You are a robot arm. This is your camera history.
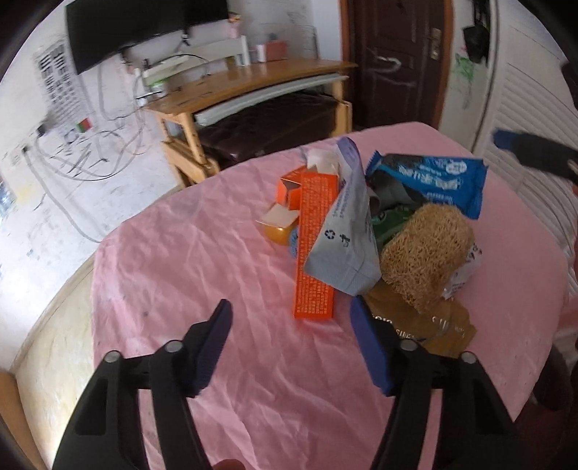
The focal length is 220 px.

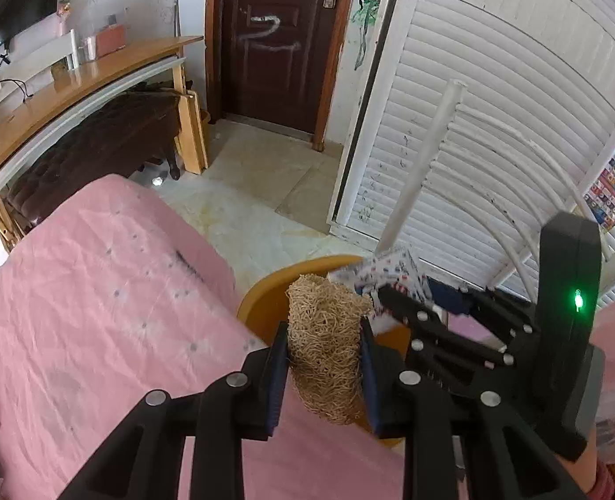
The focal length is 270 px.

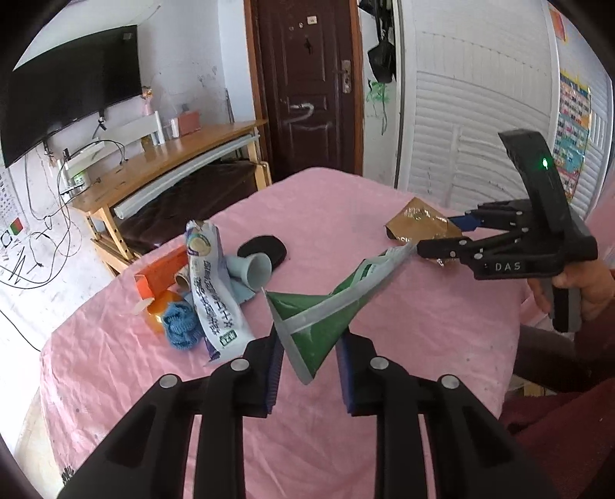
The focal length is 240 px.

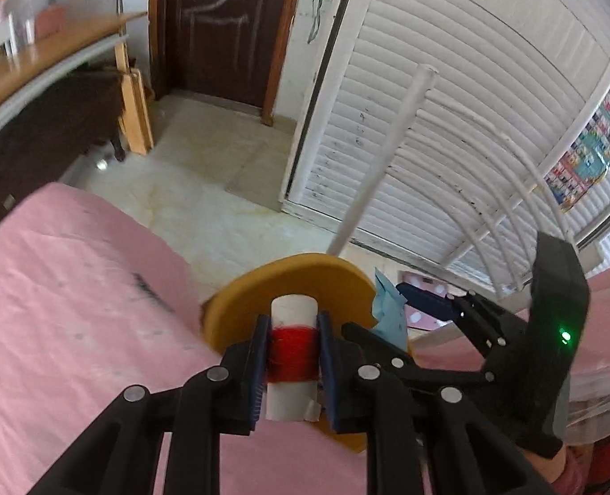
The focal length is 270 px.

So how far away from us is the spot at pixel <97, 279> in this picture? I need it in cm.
Somewhere near 13.7 cm.
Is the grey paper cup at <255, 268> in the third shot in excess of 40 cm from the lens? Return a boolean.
false
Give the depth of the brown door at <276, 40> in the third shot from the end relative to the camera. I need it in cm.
The camera is 122.1 cm from the brown door at <276, 40> in the third shot from the end.
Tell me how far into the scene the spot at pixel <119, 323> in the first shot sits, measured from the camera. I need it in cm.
About 14.6 cm from the camera.
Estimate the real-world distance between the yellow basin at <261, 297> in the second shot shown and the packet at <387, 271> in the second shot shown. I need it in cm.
Approximately 15.0 cm.
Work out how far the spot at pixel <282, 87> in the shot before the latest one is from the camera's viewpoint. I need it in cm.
I'd say 152.0 cm.
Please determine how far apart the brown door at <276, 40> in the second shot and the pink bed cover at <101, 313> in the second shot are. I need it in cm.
Straight line: 166.1 cm.
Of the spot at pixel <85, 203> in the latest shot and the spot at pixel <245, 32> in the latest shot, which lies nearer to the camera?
The spot at pixel <85, 203> in the latest shot is closer to the camera.
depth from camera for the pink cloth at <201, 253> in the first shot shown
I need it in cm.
About 19.1 cm.
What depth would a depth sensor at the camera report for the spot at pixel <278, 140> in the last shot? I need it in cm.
The camera is 146.1 cm from the spot at pixel <278, 140> in the last shot.
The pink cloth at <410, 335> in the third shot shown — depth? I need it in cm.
It's 15.9 cm away.
